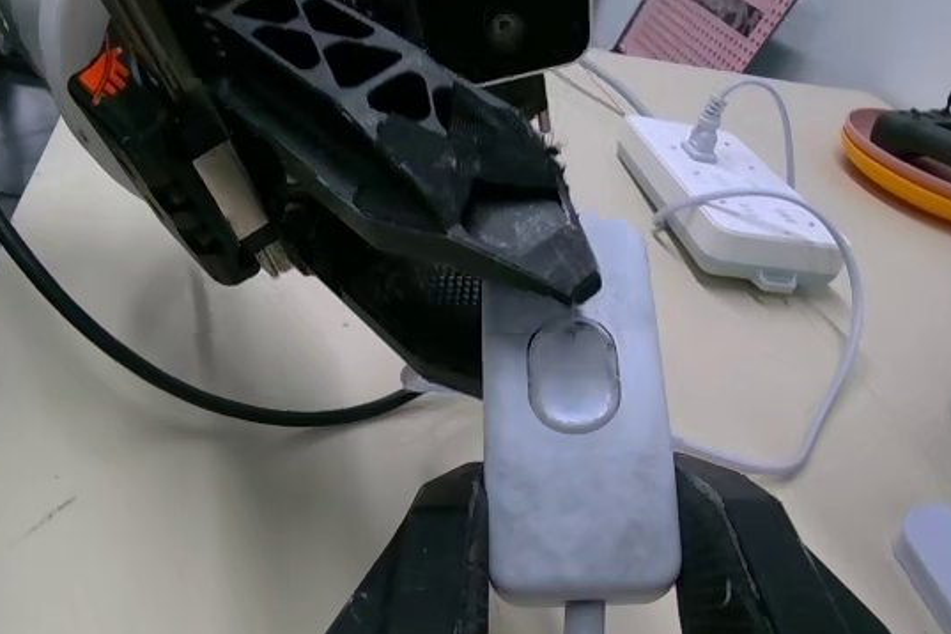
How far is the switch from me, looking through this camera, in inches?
approx. 3.5 in
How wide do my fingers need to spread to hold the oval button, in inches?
approx. 0.5 in
